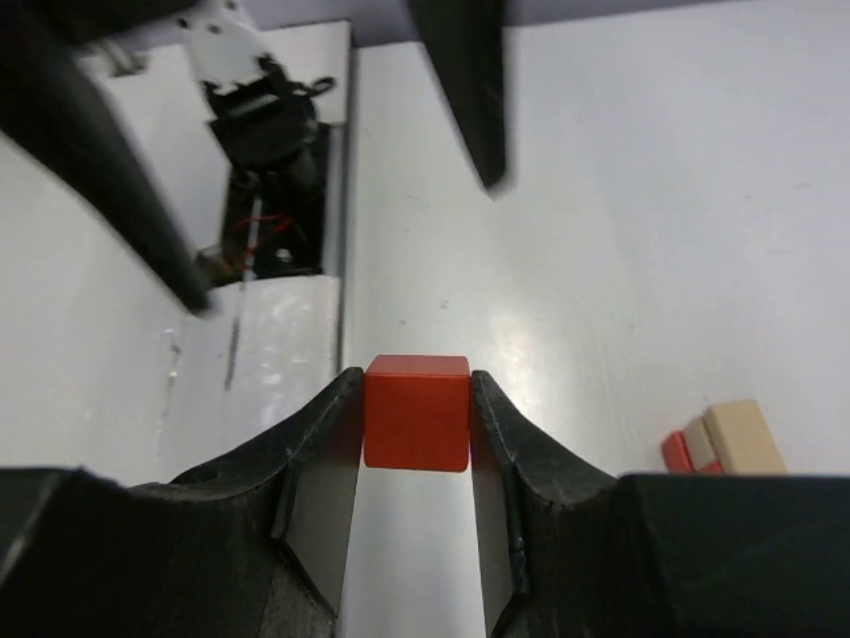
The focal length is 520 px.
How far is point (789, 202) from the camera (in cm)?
48.0
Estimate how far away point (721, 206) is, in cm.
48.5
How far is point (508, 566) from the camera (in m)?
0.065
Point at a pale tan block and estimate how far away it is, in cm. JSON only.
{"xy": [736, 425], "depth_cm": 31.3}
